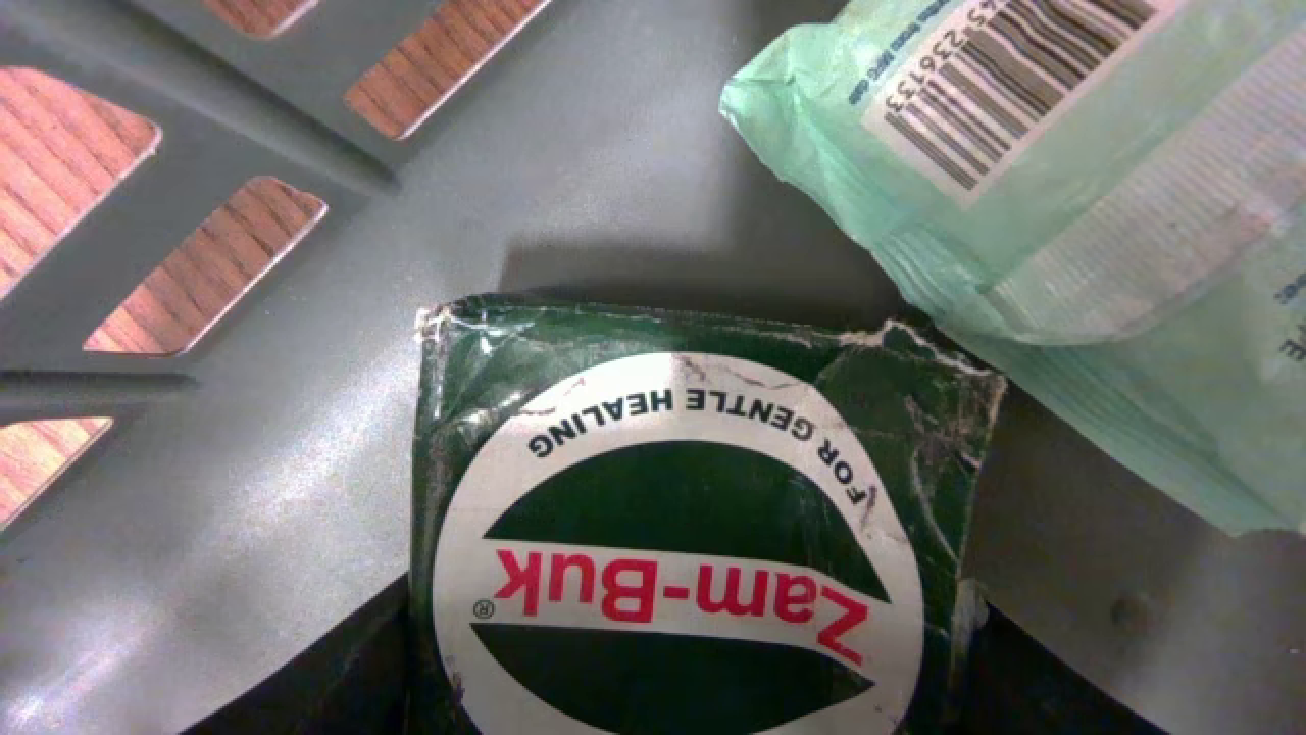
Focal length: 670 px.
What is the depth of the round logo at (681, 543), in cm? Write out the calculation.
Real size ≈ 5.2 cm
Endpoints: (439, 543), (909, 543)
Size in the image = 909 - 439 = 470 px
Distance = focal length × real size / size in the image = 670 × 5.2 / 470 = 7.4 cm
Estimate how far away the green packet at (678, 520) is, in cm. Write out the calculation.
Real size ≈ 6.2 cm
Endpoints: (413, 513), (965, 529)
Size in the image = √((965 - 413)² + (529 - 513)²) = 552 px
Distance = focal length × real size / size in the image = 670 × 6.2 / 552 = 7.5 cm
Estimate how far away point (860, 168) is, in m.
0.078
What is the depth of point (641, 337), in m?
0.072
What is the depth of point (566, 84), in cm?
9.4
